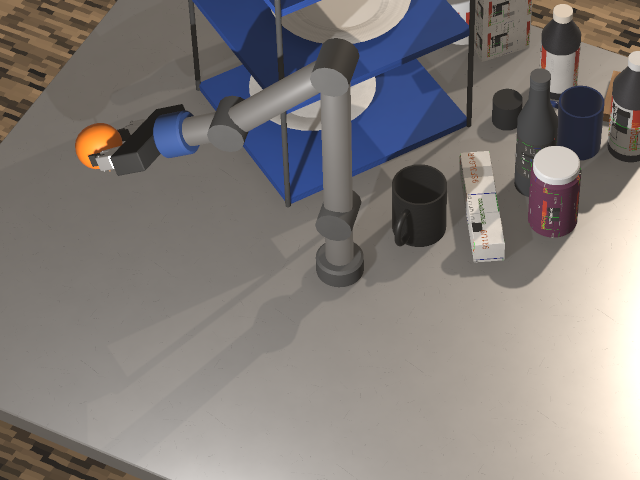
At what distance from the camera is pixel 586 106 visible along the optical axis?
12.244 ft

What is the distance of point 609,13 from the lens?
4.998 m

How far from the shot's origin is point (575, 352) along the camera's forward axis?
137.27 inches

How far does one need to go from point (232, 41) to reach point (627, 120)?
0.604 metres

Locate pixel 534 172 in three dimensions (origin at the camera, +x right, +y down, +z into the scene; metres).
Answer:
(0.313, -0.098, 3.554)

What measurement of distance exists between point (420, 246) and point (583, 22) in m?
1.485

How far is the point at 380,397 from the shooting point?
344.2cm

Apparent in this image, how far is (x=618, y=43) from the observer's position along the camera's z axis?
494.0 cm

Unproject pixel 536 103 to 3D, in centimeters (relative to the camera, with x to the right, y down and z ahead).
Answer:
(31.5, -19.9, 355.1)

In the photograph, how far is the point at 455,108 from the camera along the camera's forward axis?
149.29 inches

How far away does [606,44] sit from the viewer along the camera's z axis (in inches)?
194.45

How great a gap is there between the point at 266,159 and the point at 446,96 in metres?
0.307

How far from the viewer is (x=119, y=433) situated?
3.412 m

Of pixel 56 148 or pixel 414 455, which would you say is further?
pixel 56 148

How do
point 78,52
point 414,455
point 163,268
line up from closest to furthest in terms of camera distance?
point 414,455
point 163,268
point 78,52

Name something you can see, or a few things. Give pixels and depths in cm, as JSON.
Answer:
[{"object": "jar", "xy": [554, 191], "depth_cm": 354.6}, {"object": "bottle", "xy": [534, 128], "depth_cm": 357.5}]

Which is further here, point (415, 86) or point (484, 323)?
point (415, 86)

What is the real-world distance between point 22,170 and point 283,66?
51.6cm
